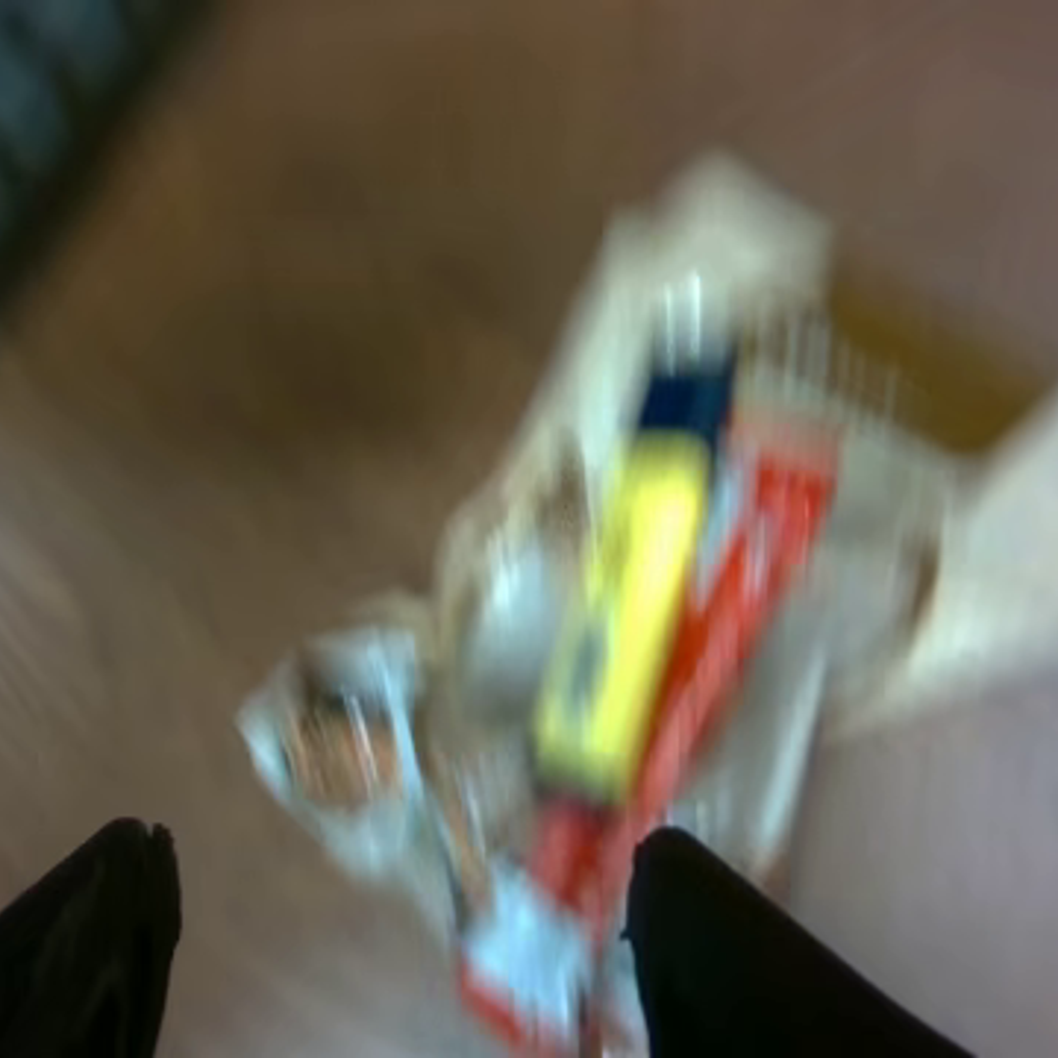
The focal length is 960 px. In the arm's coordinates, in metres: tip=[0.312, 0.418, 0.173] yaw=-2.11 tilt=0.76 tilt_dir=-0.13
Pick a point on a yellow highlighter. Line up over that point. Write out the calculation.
Yellow highlighter: pixel (601, 689)
Spot straight below the gripper: (616, 820)
Gap right in the image ≈ -0.001 m
Gap up in the image ≈ 0.029 m
Image right, in the arm's axes = (cos(yaw), sin(yaw)) = (cos(-2.11), sin(-2.11)) = (-0.513, -0.858)
Image up, in the arm's axes = (-sin(yaw), cos(yaw)) = (0.858, -0.513)
Move = gap right · image right + gap up · image up = -0.001 · (-0.513, -0.858) + 0.029 · (0.858, -0.513) = (0.025, -0.014) m
Goal = tip + move = (0.312, 0.418) + (0.025, -0.014) = (0.337, 0.404) m
Distance to move = √(0.025² + (-0.014)²) = 0.029 m
Lined up before moving (within 0.02 m)? 0.029 ≥ 0.02, so no
